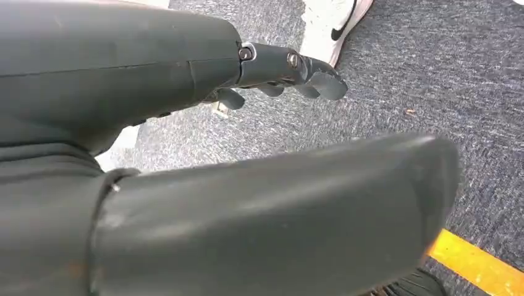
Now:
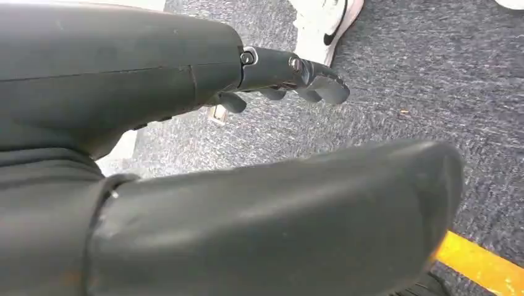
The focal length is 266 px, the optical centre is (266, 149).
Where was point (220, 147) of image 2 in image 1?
[223, 139]
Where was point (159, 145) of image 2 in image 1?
[162, 135]
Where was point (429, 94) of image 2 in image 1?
[437, 93]
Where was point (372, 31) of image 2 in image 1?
[382, 28]
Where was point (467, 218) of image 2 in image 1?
[469, 221]
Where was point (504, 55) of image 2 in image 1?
[516, 56]
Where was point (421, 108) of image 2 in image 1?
[427, 108]
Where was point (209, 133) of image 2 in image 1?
[212, 125]
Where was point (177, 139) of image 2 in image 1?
[180, 130]
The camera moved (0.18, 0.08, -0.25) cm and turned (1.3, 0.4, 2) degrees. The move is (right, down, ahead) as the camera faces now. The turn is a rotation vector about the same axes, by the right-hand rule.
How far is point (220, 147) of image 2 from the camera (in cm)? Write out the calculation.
Match in image 1: (223, 139)
Lens distortion: small
Without the rotation = (223, 139) rotated by (-1.3, -0.4, -2) degrees = (221, 147)
Parallax in x = 221 - 220 = 1 px, too small to triangulate
Estimated depth ≈ 70.7 cm
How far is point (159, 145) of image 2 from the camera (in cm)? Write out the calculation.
Match in image 1: (162, 135)
Lens distortion: small
Without the rotation = (162, 135) rotated by (-1.3, -0.4, -2) degrees = (160, 145)
Parallax in x = 160 - 159 = 1 px, too small to triangulate
Estimated depth ≈ 92.1 cm
